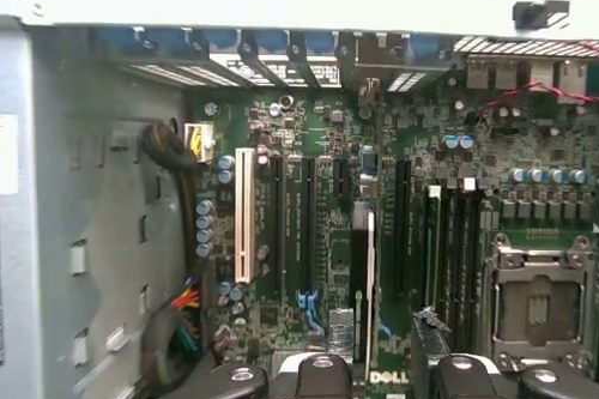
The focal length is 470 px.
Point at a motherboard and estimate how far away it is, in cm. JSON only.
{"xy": [356, 210], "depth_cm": 24.8}
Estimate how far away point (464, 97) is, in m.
0.31
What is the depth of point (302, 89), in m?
0.31
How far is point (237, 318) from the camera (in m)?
0.32
